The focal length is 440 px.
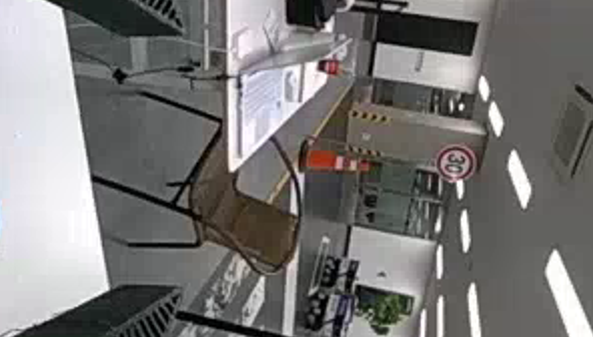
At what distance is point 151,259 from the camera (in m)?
2.317

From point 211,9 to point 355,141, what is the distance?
6.171 m

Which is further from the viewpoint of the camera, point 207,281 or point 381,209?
point 381,209

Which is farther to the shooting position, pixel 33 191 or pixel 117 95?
pixel 117 95

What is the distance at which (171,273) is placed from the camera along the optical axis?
8.423 feet

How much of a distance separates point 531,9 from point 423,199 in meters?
5.704

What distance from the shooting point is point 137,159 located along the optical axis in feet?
6.628

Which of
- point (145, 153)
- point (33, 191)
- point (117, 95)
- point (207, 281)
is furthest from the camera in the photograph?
point (207, 281)

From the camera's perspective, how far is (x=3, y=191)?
465mm

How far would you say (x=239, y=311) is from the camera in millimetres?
3915

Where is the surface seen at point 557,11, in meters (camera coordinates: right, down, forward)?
(3.101, -1.873, 4.783)

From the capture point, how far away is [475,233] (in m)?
7.064

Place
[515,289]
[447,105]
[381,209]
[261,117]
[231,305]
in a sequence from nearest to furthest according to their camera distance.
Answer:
[261,117] → [231,305] → [515,289] → [447,105] → [381,209]

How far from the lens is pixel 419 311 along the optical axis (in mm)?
8938

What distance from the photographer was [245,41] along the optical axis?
3.627 ft

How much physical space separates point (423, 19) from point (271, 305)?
698.0 cm

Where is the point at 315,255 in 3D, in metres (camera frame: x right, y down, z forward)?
(0.361, 1.545, 7.733)

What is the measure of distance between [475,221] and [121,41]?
6.812m

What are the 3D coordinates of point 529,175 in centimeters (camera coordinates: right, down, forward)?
(275.5, 8.4, 484.2)

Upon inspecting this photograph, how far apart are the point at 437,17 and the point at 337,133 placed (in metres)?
3.779

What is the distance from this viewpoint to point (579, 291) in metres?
3.198

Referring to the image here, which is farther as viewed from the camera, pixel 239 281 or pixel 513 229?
pixel 513 229

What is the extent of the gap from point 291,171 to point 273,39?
0.815m
